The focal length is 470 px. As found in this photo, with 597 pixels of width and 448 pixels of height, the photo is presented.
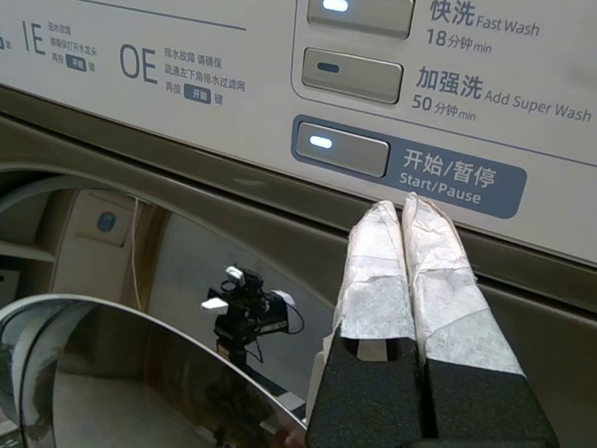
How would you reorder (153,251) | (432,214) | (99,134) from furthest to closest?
(153,251) → (99,134) → (432,214)

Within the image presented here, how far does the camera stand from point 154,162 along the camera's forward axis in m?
0.20

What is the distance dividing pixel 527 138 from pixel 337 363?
0.08m

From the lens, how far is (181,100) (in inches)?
7.17

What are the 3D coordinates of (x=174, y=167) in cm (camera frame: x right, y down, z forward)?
(-4.9, -2.3, 19.8)

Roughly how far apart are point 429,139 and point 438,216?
2.8 cm

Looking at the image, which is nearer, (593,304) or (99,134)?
(593,304)

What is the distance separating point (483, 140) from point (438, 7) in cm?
3.8

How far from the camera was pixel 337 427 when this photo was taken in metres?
0.07

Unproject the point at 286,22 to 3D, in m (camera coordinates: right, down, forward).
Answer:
(-0.003, -0.063, 0.148)

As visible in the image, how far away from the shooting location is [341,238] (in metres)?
0.17

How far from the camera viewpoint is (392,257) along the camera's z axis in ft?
0.35

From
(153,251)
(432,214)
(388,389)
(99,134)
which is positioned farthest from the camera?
(153,251)

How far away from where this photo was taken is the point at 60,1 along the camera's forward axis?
0.648 feet

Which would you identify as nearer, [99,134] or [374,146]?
[374,146]

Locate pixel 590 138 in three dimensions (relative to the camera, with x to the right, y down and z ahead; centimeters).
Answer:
(7.6, -2.3, 11.3)

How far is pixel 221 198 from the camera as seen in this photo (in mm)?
190

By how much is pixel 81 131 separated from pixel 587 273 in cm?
20.4

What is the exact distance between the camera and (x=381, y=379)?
0.257ft

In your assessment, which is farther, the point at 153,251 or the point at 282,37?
the point at 153,251

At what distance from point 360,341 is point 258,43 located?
109 millimetres

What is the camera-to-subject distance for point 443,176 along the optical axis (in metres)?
0.14
